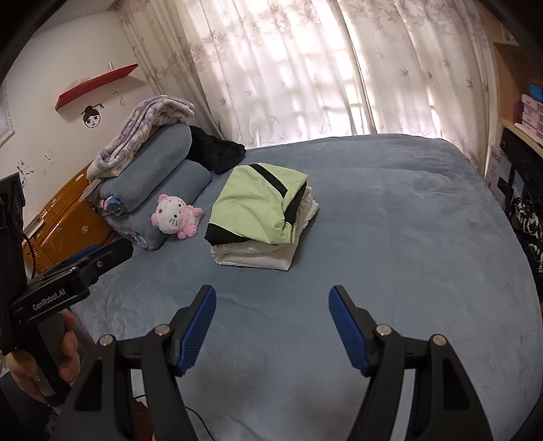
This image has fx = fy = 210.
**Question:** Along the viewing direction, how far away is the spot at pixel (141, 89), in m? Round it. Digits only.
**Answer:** 1.03

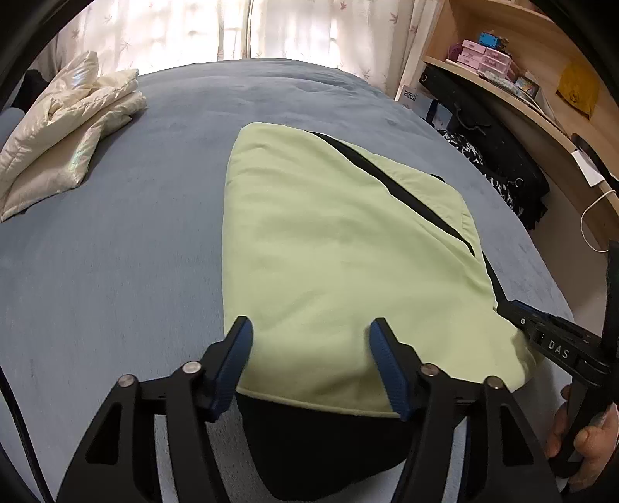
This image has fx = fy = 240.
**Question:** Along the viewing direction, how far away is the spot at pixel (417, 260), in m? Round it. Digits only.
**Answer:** 0.17

